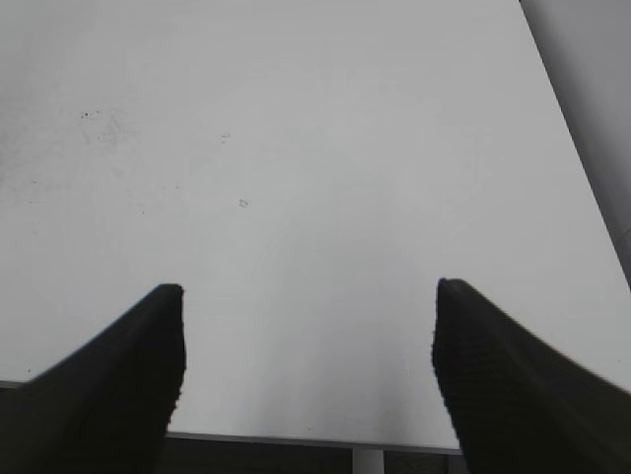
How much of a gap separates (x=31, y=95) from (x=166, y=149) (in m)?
0.159

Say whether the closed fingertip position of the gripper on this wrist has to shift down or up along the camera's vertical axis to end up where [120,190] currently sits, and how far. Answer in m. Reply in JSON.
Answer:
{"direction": "up", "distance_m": 0.051}

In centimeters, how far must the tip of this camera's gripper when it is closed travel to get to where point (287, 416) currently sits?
23.6

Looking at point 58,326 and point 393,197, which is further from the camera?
point 393,197

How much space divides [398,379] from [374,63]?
1.196 ft

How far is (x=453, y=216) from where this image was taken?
44.0 centimetres

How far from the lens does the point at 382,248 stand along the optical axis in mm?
414

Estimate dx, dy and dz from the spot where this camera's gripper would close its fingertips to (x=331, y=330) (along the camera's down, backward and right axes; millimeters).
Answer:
(59, -247, 12)

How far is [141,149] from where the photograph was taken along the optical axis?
461 mm

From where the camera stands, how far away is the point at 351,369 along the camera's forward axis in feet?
1.153

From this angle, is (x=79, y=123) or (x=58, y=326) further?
(x=79, y=123)

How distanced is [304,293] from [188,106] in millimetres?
244

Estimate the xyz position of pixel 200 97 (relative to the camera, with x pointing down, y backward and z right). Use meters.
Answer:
(-0.128, -0.510, -0.123)

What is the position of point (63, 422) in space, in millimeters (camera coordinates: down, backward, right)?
(28, -66, -35)

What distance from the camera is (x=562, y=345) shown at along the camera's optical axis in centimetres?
37.4

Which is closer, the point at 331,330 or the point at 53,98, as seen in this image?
the point at 331,330

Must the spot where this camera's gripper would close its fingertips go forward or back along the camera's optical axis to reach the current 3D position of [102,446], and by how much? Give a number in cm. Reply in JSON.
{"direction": "back", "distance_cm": 4.6}

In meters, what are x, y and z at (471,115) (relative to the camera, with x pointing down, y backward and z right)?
(-0.112, -0.523, 0.165)

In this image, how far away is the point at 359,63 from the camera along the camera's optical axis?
56.1cm

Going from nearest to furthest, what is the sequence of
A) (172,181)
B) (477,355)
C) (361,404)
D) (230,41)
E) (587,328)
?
(477,355) → (361,404) → (587,328) → (172,181) → (230,41)

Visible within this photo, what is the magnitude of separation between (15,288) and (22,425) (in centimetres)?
35.9

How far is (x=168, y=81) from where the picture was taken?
1.705 ft

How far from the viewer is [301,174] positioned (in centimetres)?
45.7

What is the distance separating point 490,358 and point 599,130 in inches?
20.57

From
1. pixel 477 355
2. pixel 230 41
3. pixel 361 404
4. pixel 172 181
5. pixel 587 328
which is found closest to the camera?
pixel 477 355

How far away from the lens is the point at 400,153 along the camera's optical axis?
1.581 ft

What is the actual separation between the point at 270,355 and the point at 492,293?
0.186 metres
